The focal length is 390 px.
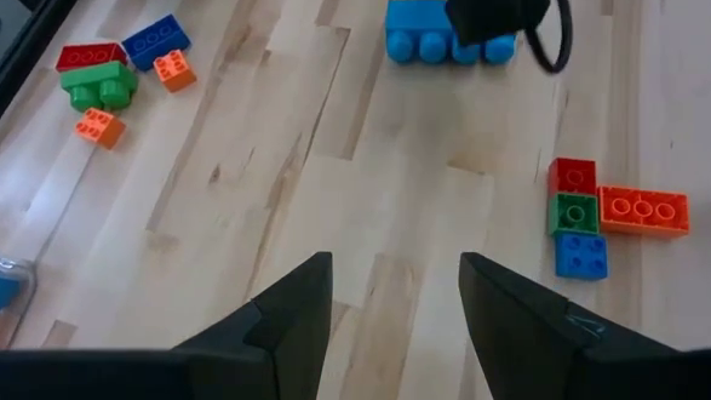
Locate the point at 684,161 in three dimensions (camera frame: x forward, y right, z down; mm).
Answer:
(332, 286, -33)

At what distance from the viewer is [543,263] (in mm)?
317

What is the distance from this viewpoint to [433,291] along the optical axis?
32.0 cm

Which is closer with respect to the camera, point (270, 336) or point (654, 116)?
point (270, 336)

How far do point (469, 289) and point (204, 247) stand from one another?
0.31 m

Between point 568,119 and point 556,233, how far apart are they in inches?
4.68

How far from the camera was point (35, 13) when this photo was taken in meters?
0.47

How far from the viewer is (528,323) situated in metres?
0.07

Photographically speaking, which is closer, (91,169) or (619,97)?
(619,97)

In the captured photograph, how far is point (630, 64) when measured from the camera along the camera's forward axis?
14.63 inches

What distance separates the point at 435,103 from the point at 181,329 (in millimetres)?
308

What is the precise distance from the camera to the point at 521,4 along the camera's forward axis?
0.829ft

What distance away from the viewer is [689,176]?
0.33 m

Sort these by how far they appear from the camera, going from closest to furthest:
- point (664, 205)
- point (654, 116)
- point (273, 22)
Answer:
point (664, 205), point (654, 116), point (273, 22)

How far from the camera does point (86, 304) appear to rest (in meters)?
0.35

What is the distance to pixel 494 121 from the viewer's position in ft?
1.21

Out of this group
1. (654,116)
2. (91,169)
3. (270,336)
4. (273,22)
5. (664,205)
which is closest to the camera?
(270,336)

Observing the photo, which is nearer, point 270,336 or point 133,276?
point 270,336

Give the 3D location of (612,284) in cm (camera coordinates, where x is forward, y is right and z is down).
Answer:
(30.4, 20.3, 6.7)

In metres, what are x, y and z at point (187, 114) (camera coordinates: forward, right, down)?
(0.413, -0.177, -0.090)

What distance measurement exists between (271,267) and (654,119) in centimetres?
37.0

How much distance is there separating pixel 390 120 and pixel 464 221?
12.1 centimetres

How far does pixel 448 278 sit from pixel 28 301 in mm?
378
